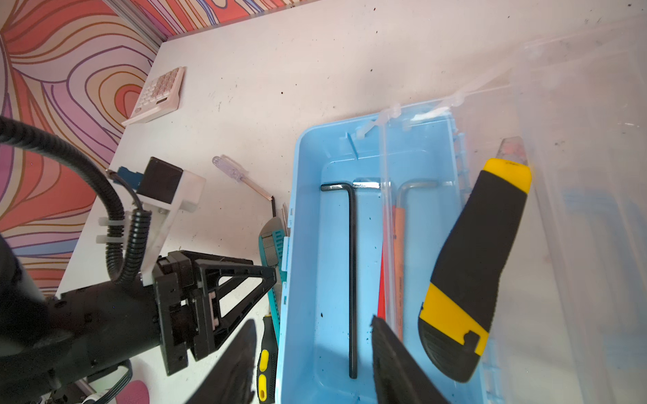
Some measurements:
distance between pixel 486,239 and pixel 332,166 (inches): 7.7
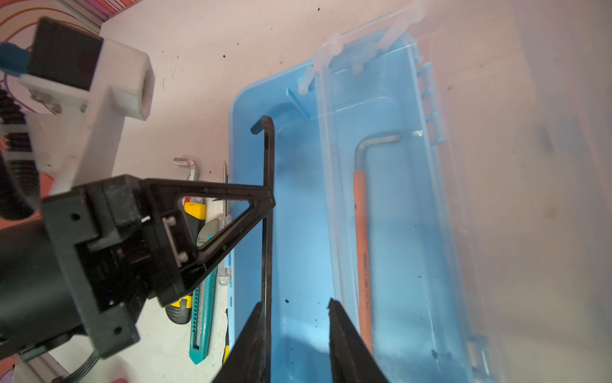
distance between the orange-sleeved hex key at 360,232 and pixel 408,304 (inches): 2.6
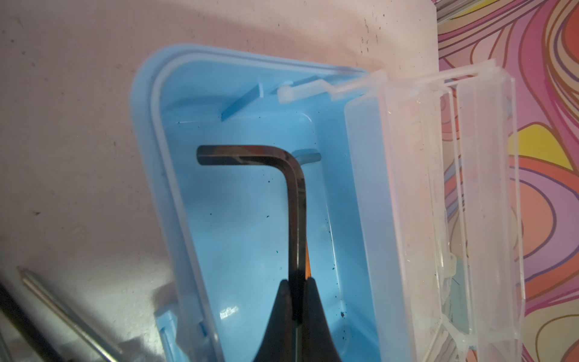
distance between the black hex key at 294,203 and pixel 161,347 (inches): 4.8
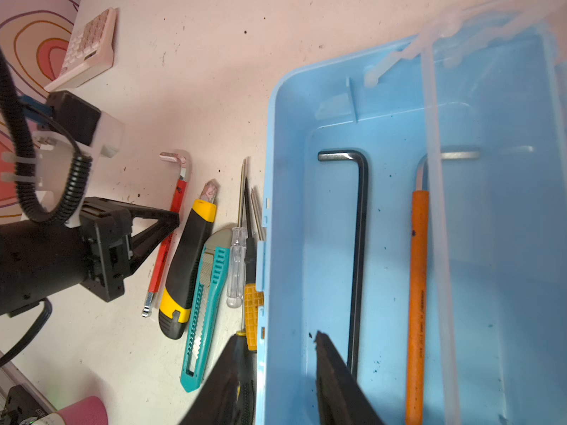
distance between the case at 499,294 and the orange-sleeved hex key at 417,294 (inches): 2.0
